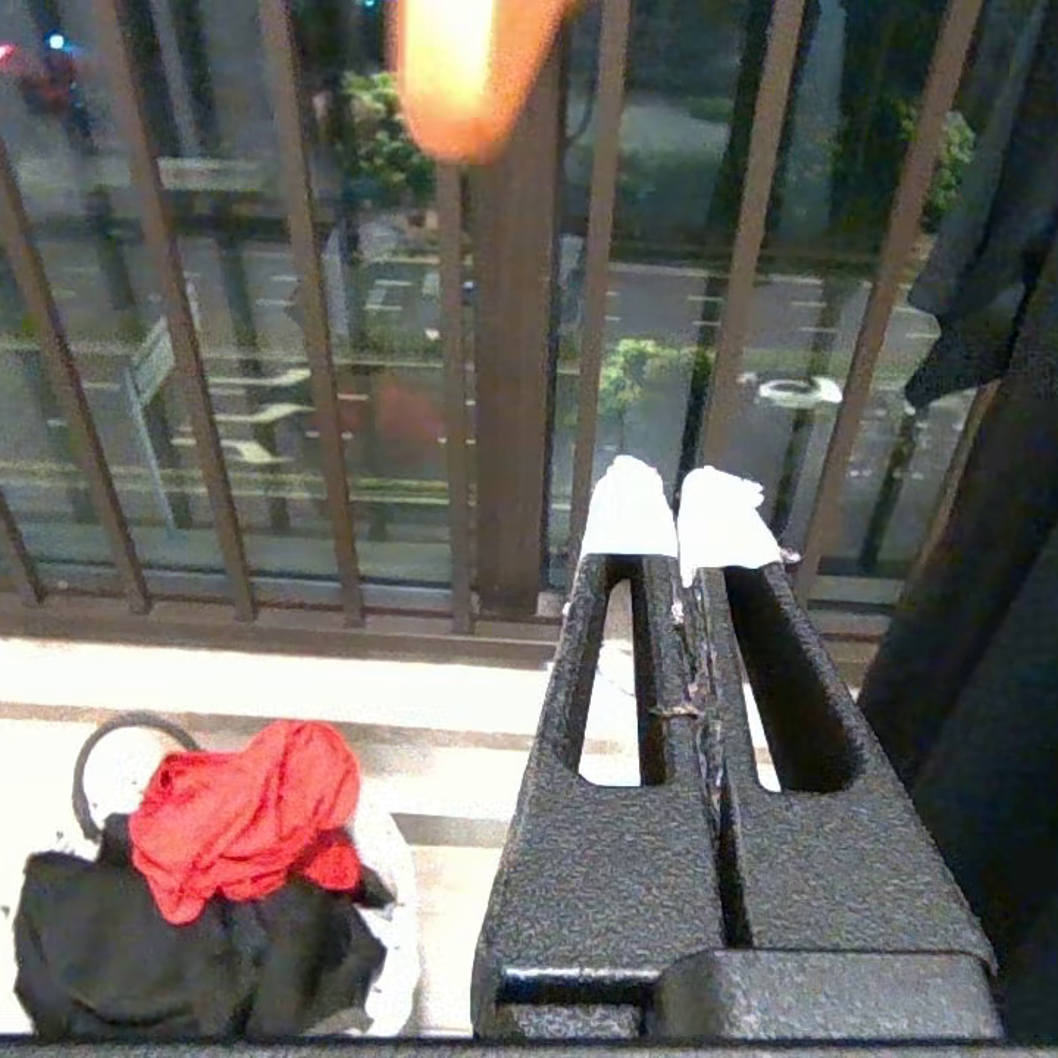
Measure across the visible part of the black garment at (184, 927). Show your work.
Real span: about 31.2 cm
Endpoints: (13, 926), (368, 929)
Span in pixels = sqrt((368 - 13)^2 + (929 - 926)^2) = 355 px
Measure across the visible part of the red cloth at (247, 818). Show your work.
Real span: about 20.4 cm
Endpoints: (133, 841), (358, 796)
Span in pixels = sqrt((358 - 133)^2 + (841 - 796)^2) = 229 px
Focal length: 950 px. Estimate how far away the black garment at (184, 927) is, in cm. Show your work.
Depth = focal length * real span / span in pixels = 950 * 31.2 / 355 = 83.5 cm
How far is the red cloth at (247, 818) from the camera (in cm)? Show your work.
Depth = focal length * real span / span in pixels = 950 * 20.4 / 229 = 84.6 cm
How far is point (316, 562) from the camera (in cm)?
113.2
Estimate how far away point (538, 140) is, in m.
0.79
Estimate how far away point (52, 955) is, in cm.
81.9
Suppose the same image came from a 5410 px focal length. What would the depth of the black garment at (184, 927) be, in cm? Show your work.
Depth = focal length * real span / span in pixels = 5410 * 31.2 / 355 = 475.5 cm
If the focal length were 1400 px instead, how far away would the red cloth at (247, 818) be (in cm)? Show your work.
Depth = focal length * real span / span in pixels = 1400 * 20.4 / 229 = 124.7 cm
